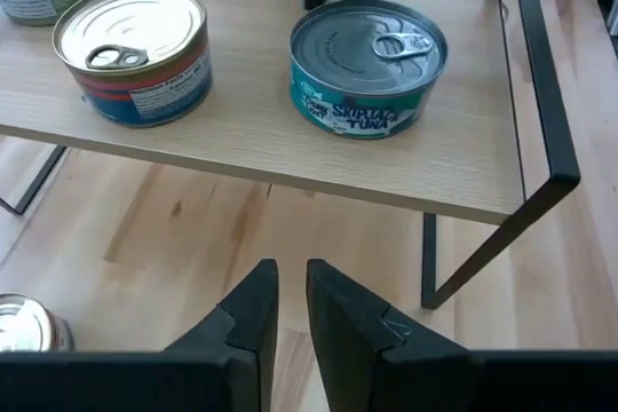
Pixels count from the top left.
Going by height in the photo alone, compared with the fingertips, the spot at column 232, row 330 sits lower.
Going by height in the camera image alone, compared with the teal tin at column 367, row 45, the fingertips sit lower.
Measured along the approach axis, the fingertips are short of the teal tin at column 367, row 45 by 12.7 cm.
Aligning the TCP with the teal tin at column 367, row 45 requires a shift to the right.
